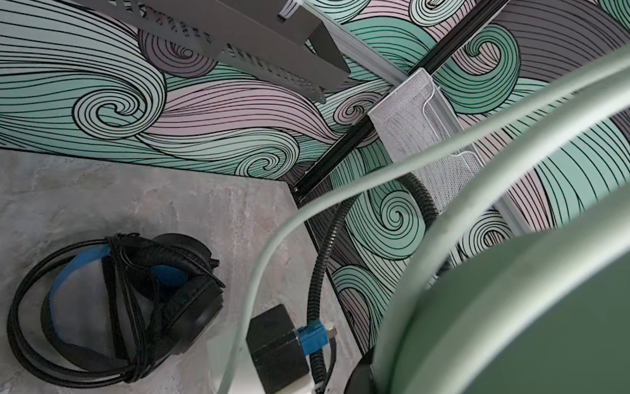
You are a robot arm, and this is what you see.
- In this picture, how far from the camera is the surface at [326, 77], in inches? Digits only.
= 21.0
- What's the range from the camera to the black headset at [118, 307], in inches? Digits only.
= 22.8
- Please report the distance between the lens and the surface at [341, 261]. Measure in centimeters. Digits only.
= 97.2
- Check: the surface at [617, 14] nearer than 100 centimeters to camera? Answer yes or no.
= yes
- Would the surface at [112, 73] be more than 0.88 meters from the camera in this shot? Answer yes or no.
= no
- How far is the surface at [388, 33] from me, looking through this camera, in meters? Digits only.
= 0.723
